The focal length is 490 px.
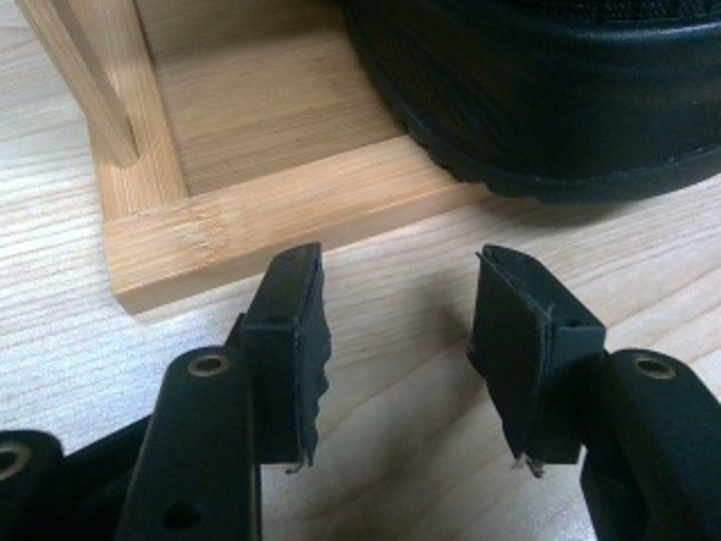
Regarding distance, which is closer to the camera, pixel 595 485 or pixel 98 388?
pixel 595 485

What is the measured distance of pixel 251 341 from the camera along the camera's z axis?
6.8 cm

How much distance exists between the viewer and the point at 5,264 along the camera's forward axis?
0.12 metres

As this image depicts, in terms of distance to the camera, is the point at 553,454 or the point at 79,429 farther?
the point at 79,429

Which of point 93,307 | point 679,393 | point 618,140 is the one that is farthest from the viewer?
point 93,307

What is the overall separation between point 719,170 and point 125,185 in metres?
0.13

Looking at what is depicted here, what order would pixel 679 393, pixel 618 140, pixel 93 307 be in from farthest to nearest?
pixel 93 307 → pixel 618 140 → pixel 679 393

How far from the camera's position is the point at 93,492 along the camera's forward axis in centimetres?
6.2

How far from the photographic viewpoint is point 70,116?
0.14m

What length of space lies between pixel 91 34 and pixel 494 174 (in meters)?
0.13

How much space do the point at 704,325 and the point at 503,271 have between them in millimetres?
64

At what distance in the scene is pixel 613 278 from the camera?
0.12m

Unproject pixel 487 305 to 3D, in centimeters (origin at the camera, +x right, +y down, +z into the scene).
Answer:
(2.2, 0.6, 8.7)

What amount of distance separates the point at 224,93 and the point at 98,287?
2.57 inches

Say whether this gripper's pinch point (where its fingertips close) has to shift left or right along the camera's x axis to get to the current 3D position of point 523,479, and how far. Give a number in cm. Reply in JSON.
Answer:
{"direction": "right", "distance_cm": 2.3}

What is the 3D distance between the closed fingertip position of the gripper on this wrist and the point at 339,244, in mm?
20

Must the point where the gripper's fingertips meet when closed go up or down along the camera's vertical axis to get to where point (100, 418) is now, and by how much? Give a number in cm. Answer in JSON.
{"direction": "down", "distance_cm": 2.3}

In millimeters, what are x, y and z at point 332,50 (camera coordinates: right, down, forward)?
(-9, -69, 152)

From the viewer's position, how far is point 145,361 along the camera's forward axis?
0.346 ft

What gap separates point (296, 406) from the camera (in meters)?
0.07

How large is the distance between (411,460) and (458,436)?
0.01 m

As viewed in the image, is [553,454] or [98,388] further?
[98,388]

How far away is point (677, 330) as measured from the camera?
4.40 inches

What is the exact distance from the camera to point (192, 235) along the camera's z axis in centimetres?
11.0

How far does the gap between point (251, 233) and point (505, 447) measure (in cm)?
7.1

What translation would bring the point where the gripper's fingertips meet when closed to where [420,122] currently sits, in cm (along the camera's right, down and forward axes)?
(0.6, -4.3, 0.4)

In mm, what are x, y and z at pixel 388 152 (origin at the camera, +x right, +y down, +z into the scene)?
(7, -30, 123)
